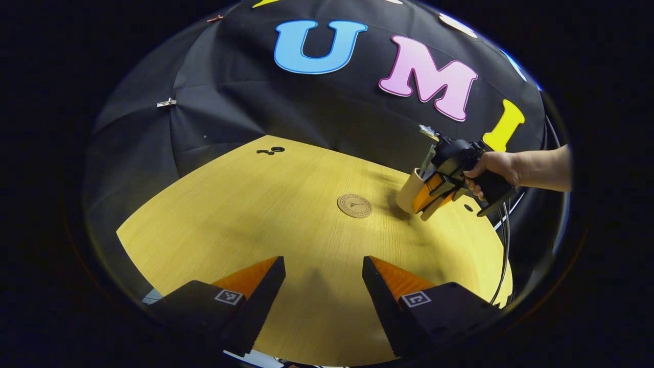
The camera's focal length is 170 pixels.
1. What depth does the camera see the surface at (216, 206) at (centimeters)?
28.9 cm.
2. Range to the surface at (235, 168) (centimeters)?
42.5 cm.
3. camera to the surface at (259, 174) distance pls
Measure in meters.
0.431 m.
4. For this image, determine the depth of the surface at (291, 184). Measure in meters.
0.423 m.
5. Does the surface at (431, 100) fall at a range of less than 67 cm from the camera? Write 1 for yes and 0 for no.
1
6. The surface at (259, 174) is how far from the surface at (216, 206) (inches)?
6.8 in.
